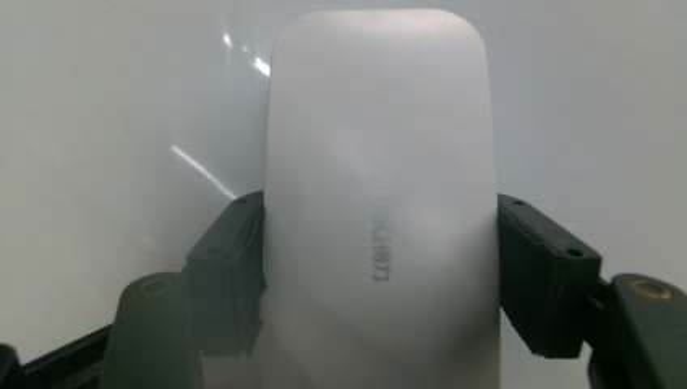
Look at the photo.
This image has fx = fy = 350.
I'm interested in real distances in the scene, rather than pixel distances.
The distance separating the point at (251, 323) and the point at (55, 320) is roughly 14.3 cm.
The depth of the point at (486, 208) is 8.7 cm.
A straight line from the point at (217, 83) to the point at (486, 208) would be 15.3 cm long.
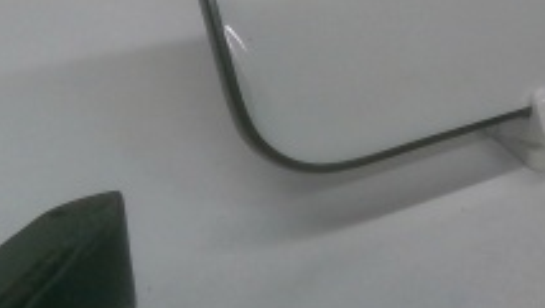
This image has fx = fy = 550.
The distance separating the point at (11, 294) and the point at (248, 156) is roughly 18.4 cm.
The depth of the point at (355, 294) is 19.0 cm.
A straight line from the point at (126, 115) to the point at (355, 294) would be 14.4 cm long.
